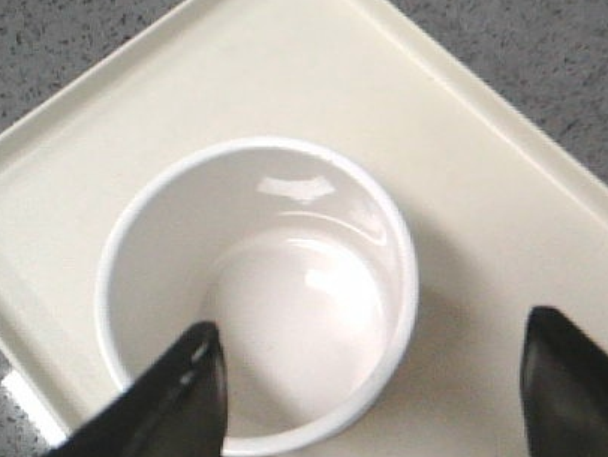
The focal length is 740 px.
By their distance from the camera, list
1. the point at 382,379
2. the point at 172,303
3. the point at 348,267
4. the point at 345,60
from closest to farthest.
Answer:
the point at 382,379
the point at 172,303
the point at 348,267
the point at 345,60

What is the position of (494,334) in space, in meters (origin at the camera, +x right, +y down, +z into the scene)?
(0.076, 0.042, 0.293)

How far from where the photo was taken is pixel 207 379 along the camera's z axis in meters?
0.102

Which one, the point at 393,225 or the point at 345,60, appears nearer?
the point at 393,225

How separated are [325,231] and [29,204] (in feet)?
0.424

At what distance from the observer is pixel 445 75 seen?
0.327m

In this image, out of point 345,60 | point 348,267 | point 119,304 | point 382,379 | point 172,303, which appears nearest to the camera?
point 382,379

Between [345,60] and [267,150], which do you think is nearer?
[267,150]

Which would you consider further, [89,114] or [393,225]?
[89,114]

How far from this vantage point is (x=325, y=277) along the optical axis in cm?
30.7

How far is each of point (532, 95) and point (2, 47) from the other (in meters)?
0.250

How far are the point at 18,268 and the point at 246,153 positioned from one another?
135 millimetres

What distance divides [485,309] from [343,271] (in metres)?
0.060

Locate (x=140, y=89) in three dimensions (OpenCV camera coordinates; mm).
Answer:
(-75, -64, 344)

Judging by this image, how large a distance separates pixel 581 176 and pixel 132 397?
252mm

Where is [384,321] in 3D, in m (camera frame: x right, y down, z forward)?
(0.031, 0.036, 0.290)

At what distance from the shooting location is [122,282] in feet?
0.766

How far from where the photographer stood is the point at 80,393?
30.5 centimetres

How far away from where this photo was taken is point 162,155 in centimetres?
33.3

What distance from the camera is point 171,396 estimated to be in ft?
0.302

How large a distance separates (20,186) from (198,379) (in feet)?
0.865

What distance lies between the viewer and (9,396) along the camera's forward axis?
0.310m

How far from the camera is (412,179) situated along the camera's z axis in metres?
0.317
